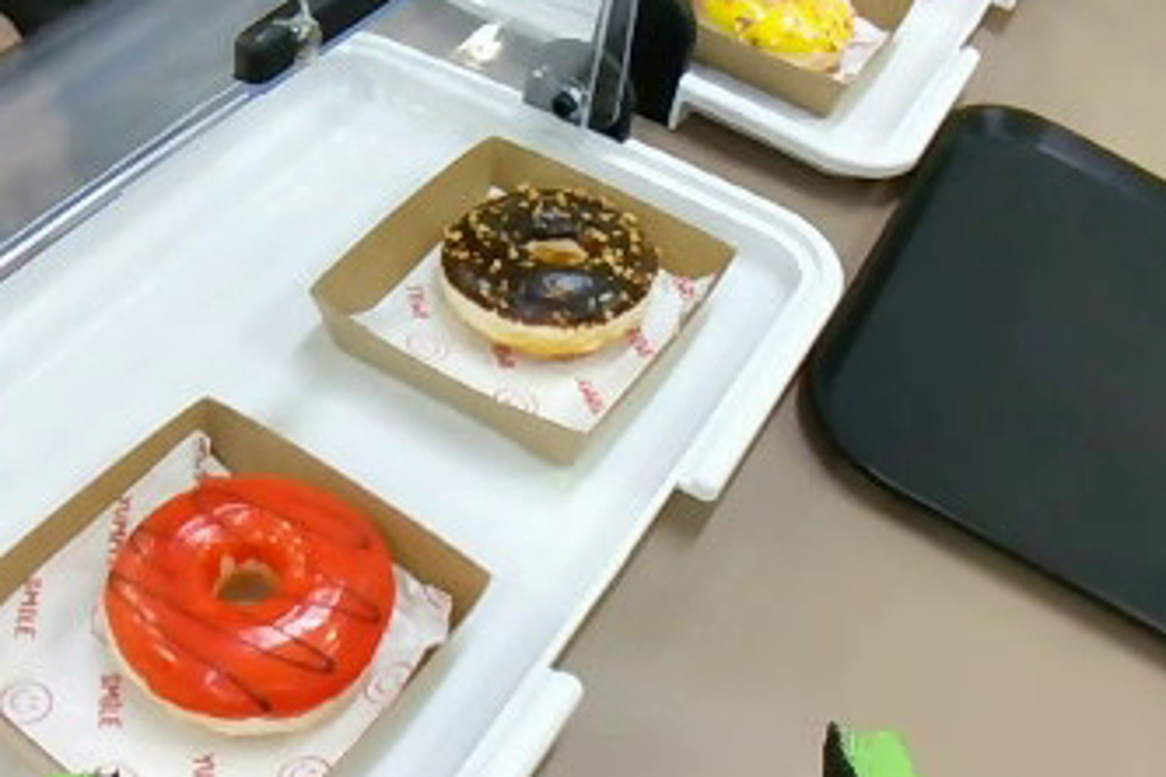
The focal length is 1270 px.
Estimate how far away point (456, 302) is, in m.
0.520
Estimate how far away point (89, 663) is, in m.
0.414
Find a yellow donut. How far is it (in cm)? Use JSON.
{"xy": [782, 12], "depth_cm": 69.2}
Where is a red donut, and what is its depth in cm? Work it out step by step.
Position in the image: (246, 600)
Edges: (125, 545), (371, 655)
Size in the image = sqrt((371 - 125)^2 + (655 - 545)^2) = 269 px
Physical size: about 8.9 cm
Depth = focal length * physical size / size in the image = 1270 * 8.9 / 269 = 42.0 cm
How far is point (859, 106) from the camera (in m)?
0.672
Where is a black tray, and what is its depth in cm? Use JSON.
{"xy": [1073, 362], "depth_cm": 56.4}
